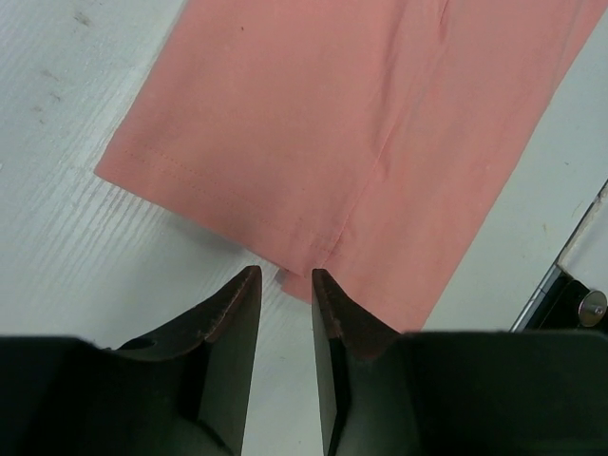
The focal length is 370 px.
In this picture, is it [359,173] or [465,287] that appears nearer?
[359,173]

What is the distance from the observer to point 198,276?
0.673 feet

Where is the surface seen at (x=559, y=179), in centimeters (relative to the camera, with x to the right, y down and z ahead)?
(18.4, -3.9, 26.1)

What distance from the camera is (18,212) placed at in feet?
0.577

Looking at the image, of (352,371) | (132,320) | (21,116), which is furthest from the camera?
(132,320)

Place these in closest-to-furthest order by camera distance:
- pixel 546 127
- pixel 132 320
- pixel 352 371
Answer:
pixel 352 371 < pixel 132 320 < pixel 546 127

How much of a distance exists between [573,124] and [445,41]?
0.118 meters

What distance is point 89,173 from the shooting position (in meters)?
0.181

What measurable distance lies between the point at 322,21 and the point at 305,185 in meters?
0.087

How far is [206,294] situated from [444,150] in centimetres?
16.7

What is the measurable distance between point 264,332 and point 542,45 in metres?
0.252

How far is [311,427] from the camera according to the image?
245mm

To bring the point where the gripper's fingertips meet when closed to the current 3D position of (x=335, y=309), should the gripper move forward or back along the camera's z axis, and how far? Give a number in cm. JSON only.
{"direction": "back", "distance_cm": 5.0}

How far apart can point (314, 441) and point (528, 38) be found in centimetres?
29.5

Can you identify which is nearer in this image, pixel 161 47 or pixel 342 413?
pixel 342 413

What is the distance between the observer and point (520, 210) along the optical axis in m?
0.257

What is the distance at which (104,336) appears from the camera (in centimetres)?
19.8

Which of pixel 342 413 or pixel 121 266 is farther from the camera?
pixel 121 266

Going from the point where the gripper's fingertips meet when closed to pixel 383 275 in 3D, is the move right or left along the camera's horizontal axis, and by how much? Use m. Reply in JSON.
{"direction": "right", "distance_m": 0.058}

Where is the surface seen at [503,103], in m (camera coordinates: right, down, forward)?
(0.130, -0.084, 0.235)

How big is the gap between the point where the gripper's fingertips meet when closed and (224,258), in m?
0.068

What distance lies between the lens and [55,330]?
19.1 cm

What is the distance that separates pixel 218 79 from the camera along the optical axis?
18.8 centimetres

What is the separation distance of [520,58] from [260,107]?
6.68 inches

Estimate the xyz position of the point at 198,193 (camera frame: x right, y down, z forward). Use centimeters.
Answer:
(-5.4, -2.2, 19.6)

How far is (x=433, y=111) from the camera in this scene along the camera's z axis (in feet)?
0.732

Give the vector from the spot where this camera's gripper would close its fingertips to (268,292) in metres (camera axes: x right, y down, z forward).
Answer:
(-0.013, 0.017, 0.068)
